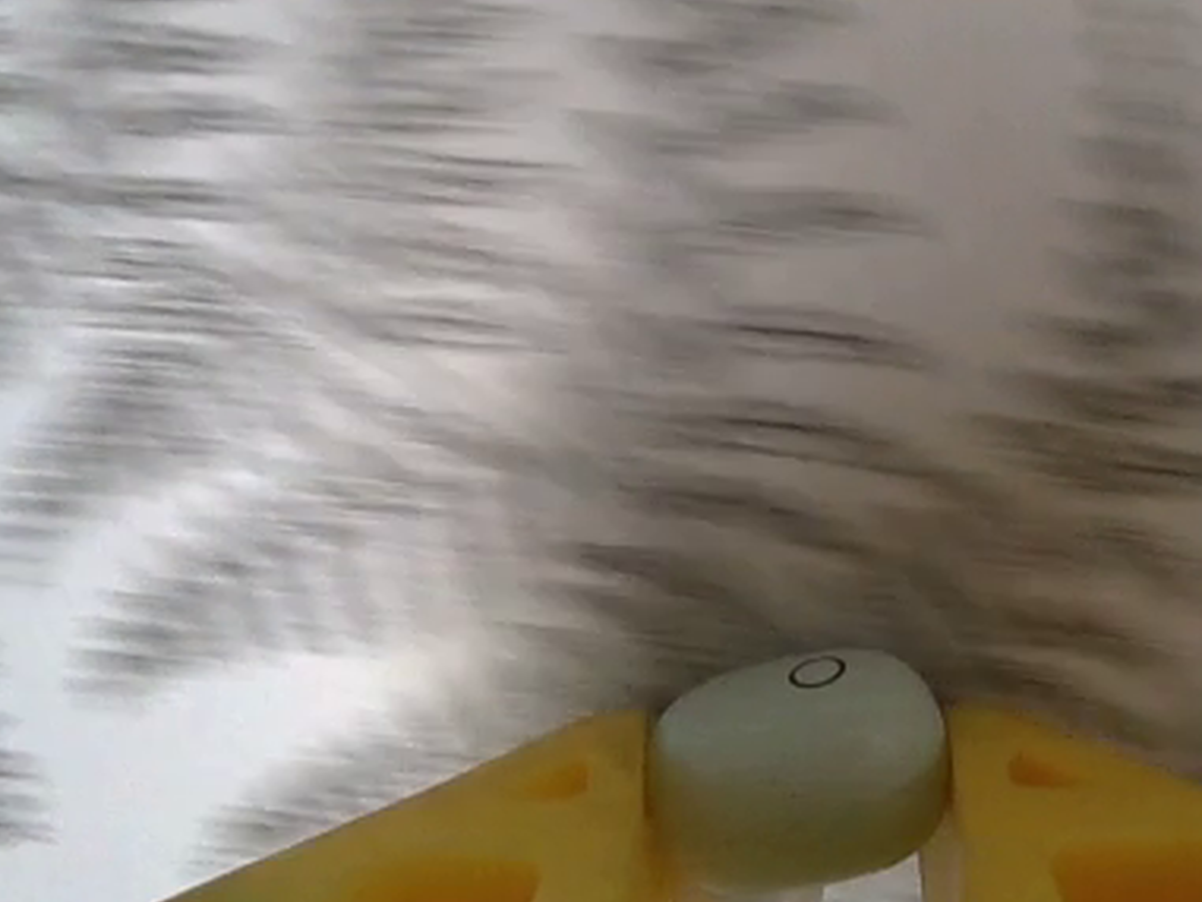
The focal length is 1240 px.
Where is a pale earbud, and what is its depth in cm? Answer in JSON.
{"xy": [793, 764], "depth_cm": 8.4}
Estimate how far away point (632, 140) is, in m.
0.083
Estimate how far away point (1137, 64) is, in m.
0.078
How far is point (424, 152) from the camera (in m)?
0.085
